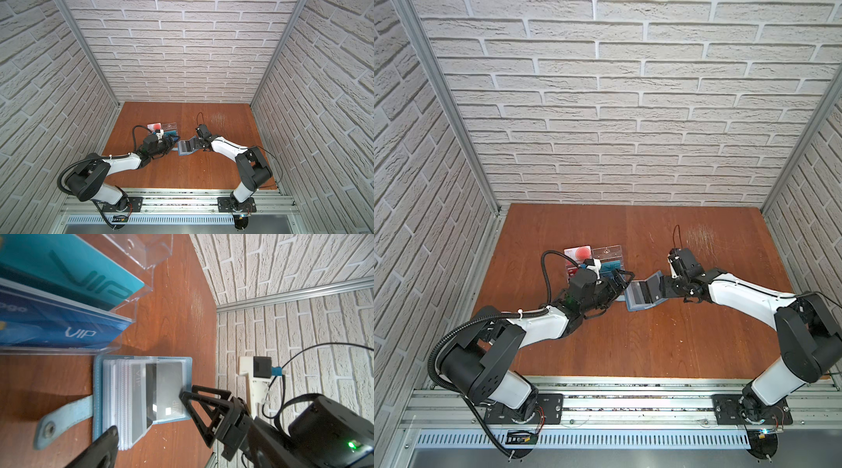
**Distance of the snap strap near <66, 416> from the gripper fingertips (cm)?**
About 11.2cm straight-line.

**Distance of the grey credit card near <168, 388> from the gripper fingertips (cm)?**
About 12.2cm straight-line.

